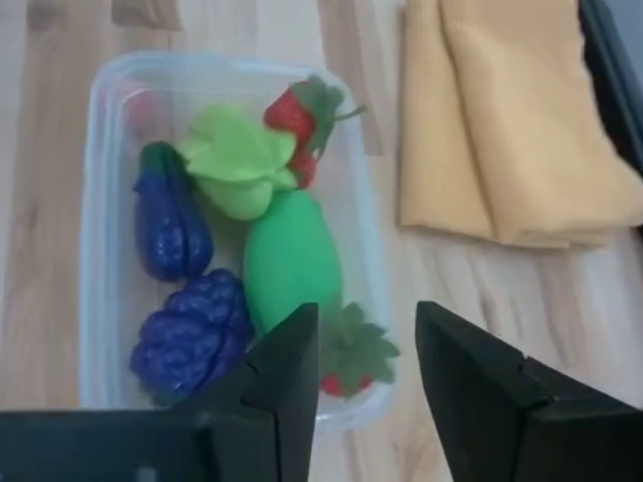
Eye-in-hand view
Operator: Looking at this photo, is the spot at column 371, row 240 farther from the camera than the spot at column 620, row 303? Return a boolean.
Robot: False
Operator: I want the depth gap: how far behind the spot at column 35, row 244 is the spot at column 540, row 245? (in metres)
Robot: 0.064 m.
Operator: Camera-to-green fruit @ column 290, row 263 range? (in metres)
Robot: 0.193 m.
